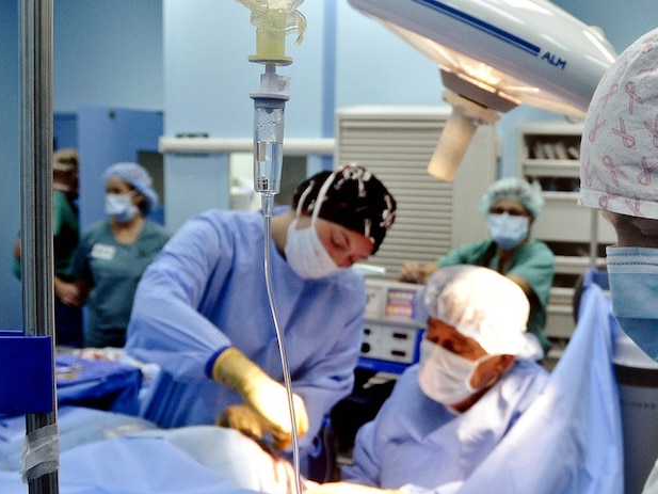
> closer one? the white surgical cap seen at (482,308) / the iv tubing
Should be the iv tubing.
